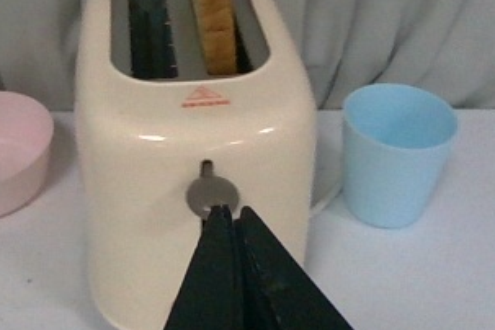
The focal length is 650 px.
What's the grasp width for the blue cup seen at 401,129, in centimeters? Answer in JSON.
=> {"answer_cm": 6.7}
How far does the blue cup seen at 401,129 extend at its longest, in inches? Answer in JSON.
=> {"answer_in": 3.9}
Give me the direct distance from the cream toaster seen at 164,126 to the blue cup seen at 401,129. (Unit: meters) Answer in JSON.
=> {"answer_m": 0.241}
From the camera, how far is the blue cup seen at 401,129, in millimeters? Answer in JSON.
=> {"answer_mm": 476}
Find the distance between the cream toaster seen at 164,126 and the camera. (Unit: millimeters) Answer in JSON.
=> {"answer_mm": 313}
